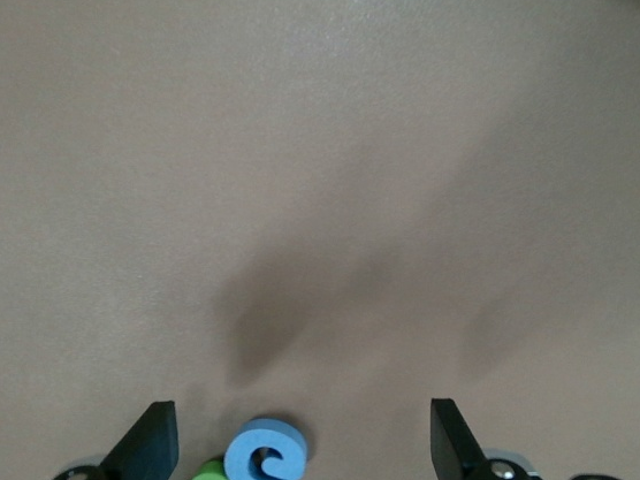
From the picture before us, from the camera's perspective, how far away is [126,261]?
17.2 cm

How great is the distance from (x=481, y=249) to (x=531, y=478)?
84mm

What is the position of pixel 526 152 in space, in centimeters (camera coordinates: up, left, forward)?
(3.2, -7.5, 15.9)

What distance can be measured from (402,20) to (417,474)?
177 millimetres

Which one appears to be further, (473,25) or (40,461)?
(40,461)

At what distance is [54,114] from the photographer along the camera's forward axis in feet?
0.540

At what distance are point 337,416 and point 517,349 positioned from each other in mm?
76

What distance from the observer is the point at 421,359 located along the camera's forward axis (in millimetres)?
173

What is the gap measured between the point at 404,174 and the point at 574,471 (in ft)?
0.467

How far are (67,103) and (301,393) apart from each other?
0.140m

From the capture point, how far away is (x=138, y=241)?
17.1 centimetres

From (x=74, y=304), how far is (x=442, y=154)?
15.2cm

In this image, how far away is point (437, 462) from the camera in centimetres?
13.6

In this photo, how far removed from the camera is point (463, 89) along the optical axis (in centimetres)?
15.7

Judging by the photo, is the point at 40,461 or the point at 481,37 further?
the point at 40,461

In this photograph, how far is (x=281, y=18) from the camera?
0.156m

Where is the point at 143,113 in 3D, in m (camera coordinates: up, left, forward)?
(0.046, 0.064, 0.163)

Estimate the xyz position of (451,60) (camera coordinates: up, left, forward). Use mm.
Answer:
(63, -46, 156)

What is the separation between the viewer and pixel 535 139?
0.159 m

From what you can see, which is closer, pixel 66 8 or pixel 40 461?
pixel 66 8

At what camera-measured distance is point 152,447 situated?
5.09 inches
